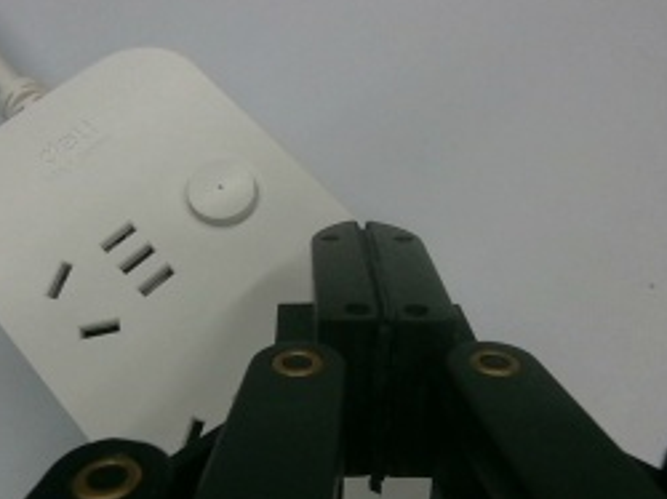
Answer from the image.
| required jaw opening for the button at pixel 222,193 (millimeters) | 14 |
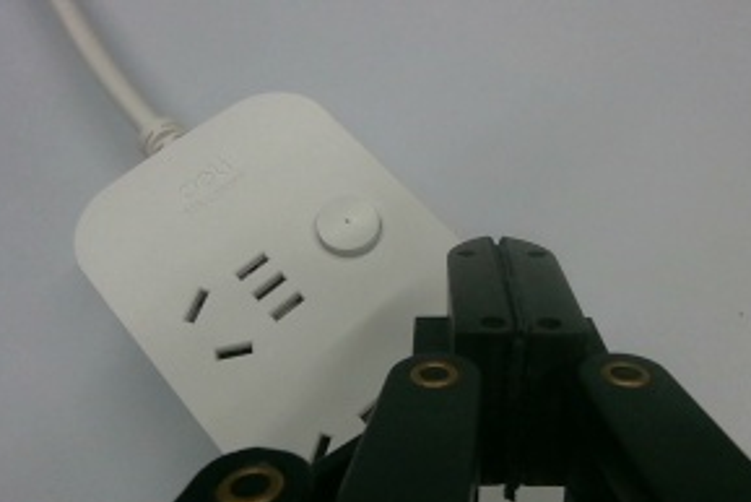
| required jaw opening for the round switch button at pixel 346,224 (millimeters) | 14 |
